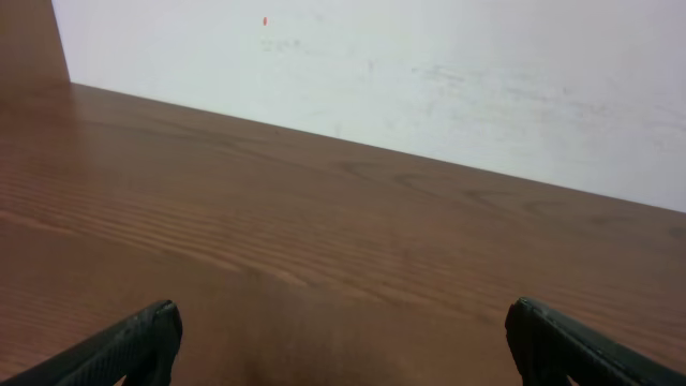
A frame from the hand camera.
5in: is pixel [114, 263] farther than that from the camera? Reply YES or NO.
YES

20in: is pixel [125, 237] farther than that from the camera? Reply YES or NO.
NO

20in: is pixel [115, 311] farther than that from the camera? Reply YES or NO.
NO

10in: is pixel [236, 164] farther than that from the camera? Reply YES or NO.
YES

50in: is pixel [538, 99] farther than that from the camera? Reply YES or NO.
NO

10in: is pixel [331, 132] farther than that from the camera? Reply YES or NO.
YES

